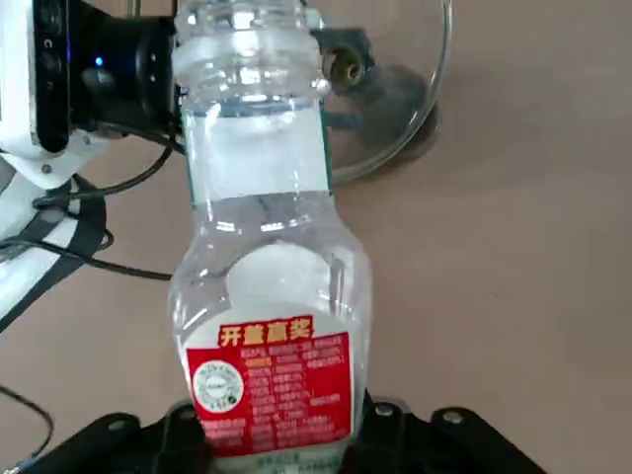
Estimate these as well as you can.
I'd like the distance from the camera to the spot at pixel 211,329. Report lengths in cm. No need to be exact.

9 centimetres

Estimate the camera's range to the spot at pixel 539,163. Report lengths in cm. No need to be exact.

46 centimetres

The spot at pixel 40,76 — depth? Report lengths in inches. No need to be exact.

8 inches

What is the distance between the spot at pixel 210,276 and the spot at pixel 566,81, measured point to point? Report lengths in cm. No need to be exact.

50 centimetres

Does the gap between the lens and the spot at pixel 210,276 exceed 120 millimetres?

no

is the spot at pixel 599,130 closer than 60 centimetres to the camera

yes

